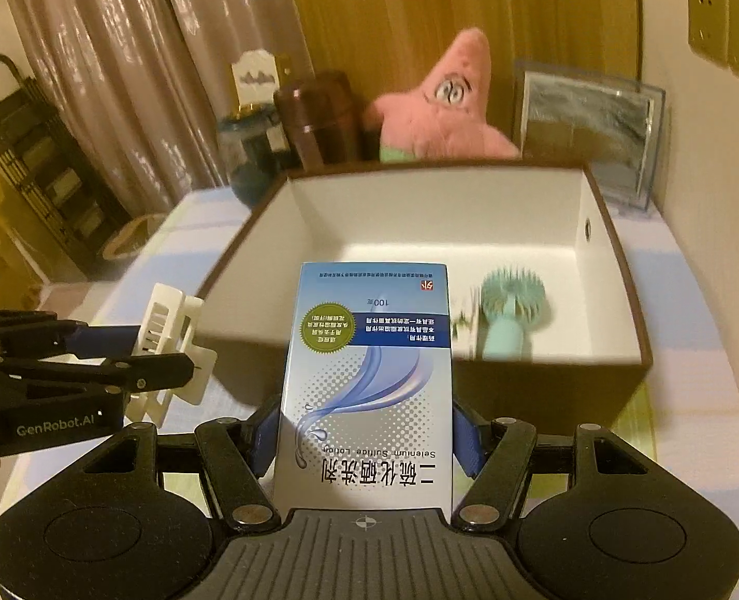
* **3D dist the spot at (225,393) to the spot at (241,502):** 34.9 centimeters
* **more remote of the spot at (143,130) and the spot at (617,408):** The spot at (143,130)
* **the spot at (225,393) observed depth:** 37.8 centimeters
